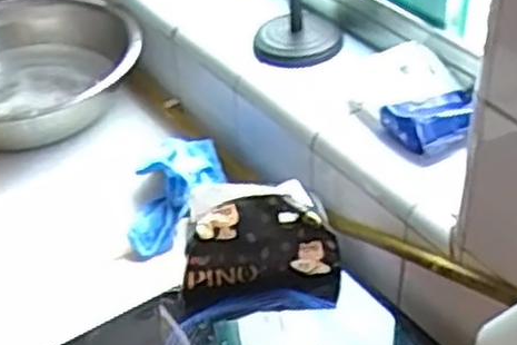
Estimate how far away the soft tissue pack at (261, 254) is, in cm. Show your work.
Edge pixels: (185, 254), (340, 254)
Actual span ≈ 15.6 cm
Span in the image = 340 − 185 = 155 px
Focal length ≈ 820 px
Distance = focal length × actual span ÷ span in the image = 820 × 15.6 ÷ 155 = 82.5 cm
